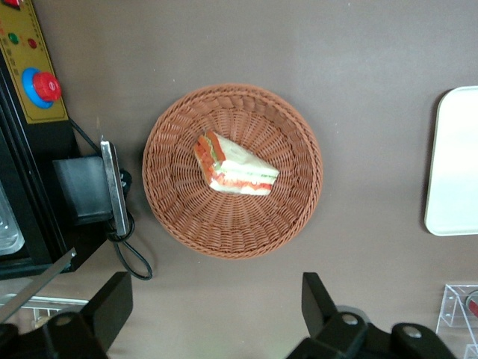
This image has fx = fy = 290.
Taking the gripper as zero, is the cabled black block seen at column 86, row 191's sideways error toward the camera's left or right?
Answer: Left.
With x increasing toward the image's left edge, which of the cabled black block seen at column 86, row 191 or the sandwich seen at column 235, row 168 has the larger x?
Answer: The cabled black block.
